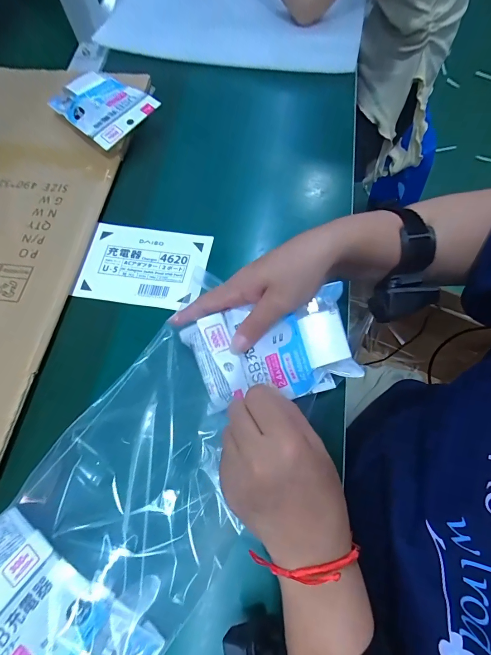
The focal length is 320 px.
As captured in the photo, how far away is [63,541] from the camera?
0.234m

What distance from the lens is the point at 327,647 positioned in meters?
0.161

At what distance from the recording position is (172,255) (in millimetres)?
405

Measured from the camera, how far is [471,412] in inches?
8.69

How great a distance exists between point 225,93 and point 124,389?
465mm

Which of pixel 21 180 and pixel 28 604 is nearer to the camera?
pixel 28 604

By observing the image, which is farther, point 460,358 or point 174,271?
point 460,358

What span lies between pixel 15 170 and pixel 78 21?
11.70 inches

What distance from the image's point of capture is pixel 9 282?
1.252ft

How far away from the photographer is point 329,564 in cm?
17.6

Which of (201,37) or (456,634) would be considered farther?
(201,37)

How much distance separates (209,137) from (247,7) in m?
0.253

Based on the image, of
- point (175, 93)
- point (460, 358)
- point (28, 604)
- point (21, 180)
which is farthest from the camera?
point (460, 358)

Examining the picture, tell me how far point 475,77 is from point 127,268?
1.869 metres

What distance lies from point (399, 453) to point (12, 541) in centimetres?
33.8

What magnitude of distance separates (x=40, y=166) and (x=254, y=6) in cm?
46.5

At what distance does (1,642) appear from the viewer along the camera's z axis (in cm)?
20.7

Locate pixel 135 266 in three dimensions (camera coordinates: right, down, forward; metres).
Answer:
(-0.127, -0.062, 0.403)

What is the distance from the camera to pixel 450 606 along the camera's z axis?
15.4cm

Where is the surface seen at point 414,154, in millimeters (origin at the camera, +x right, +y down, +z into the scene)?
(422, -403, 820)

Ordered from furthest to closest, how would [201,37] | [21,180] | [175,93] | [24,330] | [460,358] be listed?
[460,358] → [201,37] → [175,93] → [21,180] → [24,330]

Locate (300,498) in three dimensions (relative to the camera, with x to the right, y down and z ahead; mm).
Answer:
(35, 108, 177)

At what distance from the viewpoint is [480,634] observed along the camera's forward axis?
0.455ft
